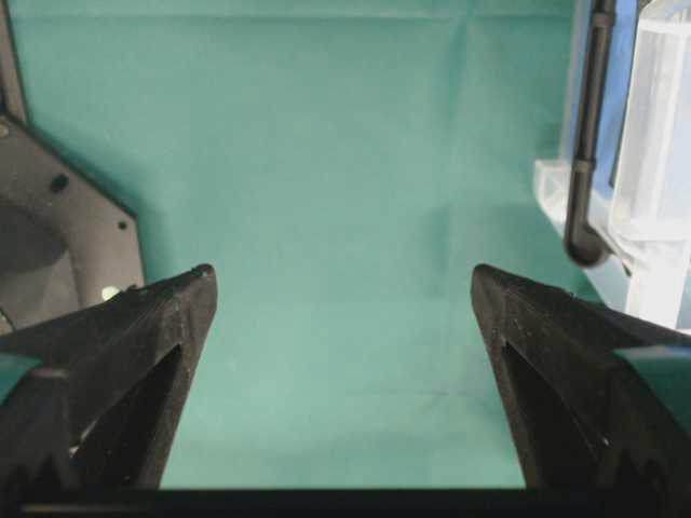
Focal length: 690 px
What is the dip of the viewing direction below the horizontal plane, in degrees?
64
